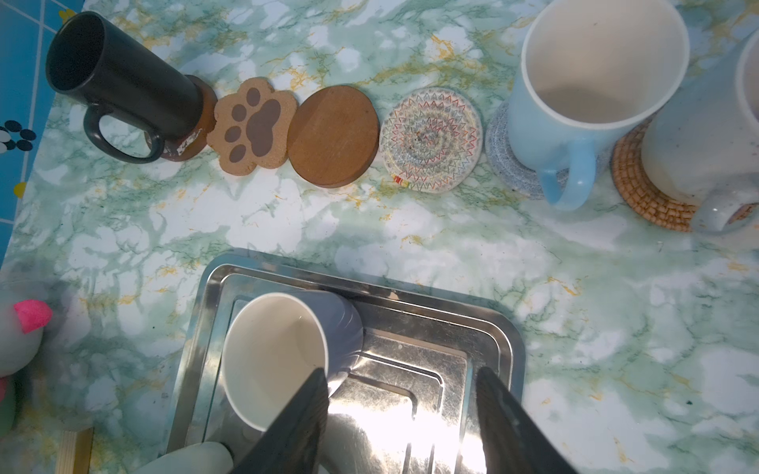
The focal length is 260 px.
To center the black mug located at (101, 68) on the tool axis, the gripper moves 28cm left and 10cm up.
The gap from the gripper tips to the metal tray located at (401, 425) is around 19cm.
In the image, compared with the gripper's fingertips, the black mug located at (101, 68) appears higher.
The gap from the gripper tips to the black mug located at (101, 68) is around 37cm.
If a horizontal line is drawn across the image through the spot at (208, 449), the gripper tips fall above it.
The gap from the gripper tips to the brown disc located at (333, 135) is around 26cm.
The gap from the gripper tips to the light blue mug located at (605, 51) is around 24cm.
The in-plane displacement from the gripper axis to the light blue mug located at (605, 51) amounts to 14cm right and 11cm up.
